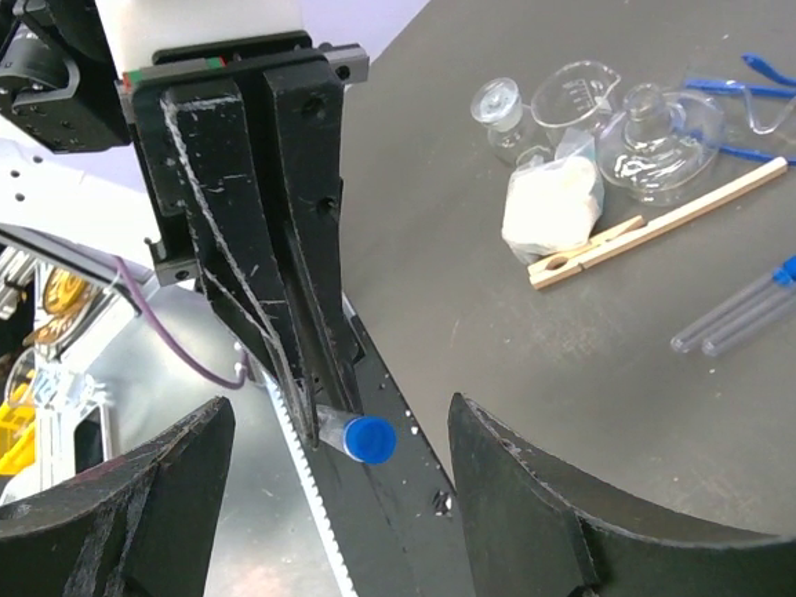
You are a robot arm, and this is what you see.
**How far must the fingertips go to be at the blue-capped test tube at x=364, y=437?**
around 0.4in

